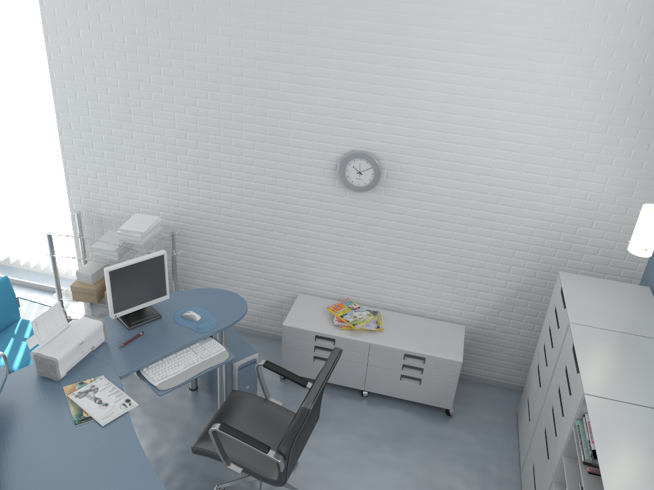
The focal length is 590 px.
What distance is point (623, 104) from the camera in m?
3.37

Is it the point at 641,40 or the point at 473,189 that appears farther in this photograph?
the point at 473,189

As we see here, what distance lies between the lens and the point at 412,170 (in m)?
3.84

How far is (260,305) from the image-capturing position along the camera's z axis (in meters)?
4.63

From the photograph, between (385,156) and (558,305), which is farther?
(385,156)

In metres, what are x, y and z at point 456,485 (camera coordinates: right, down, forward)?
(0.78, 1.45, 3.55)

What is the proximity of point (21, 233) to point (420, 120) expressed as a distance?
352 centimetres

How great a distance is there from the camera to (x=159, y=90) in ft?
13.2

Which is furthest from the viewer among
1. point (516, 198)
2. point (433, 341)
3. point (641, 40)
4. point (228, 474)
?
point (433, 341)

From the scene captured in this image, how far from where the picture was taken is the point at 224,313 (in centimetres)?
365

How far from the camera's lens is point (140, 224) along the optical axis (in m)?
4.21

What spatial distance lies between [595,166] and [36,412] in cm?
334

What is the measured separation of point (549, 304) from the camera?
3.72 m

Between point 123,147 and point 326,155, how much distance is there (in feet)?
4.97

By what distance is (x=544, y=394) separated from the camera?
3.41m

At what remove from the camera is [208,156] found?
416 cm

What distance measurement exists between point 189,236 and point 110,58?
1358mm

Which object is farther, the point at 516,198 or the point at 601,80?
the point at 516,198

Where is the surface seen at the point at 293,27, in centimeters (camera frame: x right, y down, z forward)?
(-21, -133, 362)

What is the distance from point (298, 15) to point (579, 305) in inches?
92.8

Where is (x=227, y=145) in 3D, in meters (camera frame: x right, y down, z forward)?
(-0.69, -0.69, 4.08)

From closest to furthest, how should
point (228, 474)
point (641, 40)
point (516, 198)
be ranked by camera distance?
point (641, 40)
point (228, 474)
point (516, 198)

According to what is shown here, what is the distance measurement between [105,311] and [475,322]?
9.32 ft
